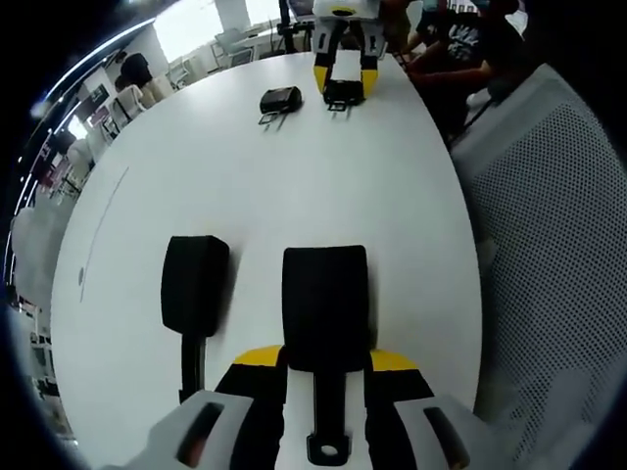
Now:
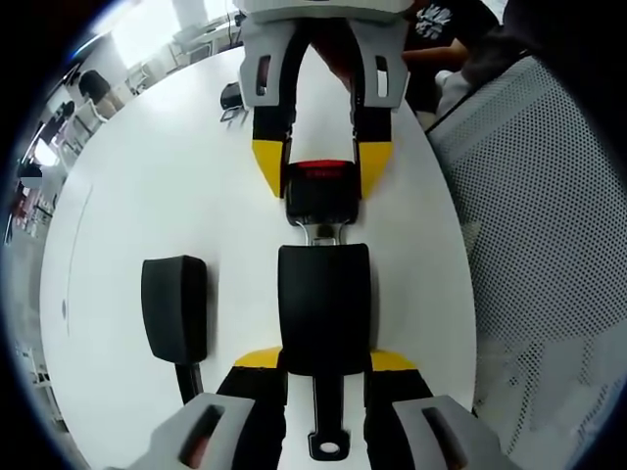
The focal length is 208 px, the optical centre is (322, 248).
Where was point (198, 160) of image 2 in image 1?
[233, 156]
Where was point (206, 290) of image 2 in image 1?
[225, 273]
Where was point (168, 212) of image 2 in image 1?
[199, 200]
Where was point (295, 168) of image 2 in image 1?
moved
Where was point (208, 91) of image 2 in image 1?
[247, 95]
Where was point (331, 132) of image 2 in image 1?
[359, 142]
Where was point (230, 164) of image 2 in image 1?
[263, 162]
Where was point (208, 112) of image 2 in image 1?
[246, 114]
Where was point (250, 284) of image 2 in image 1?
[268, 271]
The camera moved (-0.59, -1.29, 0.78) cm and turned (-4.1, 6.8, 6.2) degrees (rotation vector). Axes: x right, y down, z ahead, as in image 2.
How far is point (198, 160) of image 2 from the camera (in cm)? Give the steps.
Match in image 1: (233, 156)
Lens distortion: too large to triangulate
Estimated depth ≈ 17.3 cm
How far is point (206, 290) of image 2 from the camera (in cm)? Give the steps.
Match in image 1: (225, 273)
Lens distortion: too large to triangulate
Estimated depth ≈ 13.1 cm
